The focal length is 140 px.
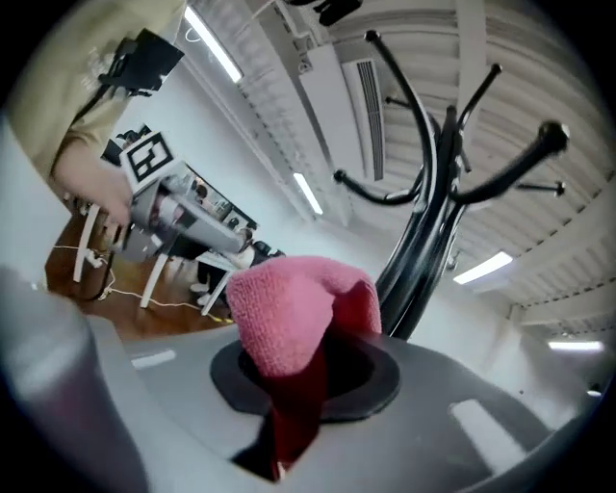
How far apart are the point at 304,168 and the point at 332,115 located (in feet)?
6.294

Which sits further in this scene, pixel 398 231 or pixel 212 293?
pixel 398 231

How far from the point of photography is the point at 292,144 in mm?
2604

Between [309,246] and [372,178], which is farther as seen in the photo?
[309,246]

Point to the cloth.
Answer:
[288,311]

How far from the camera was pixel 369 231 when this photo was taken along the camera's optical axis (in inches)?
135.32

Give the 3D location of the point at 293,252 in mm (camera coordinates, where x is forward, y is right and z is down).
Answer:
(4079, -464, 294)

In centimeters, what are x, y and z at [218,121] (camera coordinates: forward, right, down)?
(205.9, -174.2, -232.0)

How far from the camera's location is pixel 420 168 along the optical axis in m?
1.414

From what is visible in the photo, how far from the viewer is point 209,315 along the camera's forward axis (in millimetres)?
1464

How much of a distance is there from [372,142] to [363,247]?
2446mm

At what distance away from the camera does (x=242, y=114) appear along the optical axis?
6.323 feet

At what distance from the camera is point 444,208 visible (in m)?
0.109

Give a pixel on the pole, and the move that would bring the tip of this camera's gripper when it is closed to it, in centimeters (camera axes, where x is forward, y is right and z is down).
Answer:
(422, 253), offset (0.2, 10.5, -4.3)

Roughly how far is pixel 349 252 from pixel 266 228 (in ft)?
8.140

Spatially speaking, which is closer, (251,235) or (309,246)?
(251,235)

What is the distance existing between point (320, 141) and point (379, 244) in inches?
98.94

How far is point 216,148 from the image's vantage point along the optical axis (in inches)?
90.95

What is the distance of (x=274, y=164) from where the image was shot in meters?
2.789
